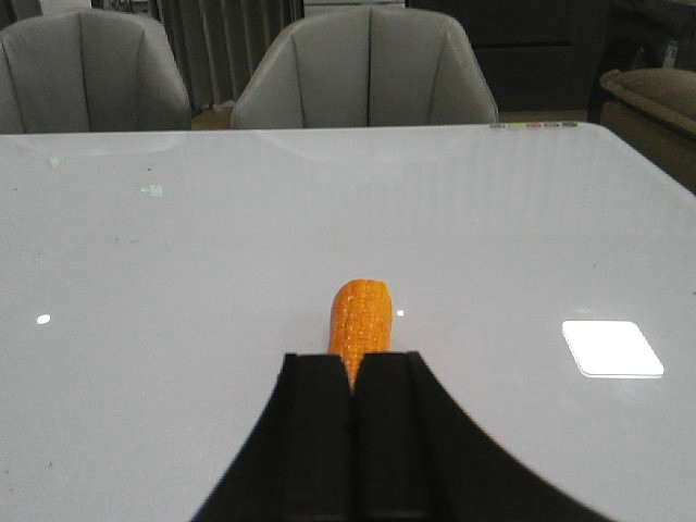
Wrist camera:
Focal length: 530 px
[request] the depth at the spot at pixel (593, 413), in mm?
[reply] 332 millimeters
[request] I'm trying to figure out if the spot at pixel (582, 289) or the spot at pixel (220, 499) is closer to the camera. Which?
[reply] the spot at pixel (220, 499)
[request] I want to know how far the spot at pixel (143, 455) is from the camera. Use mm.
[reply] 315 millimeters
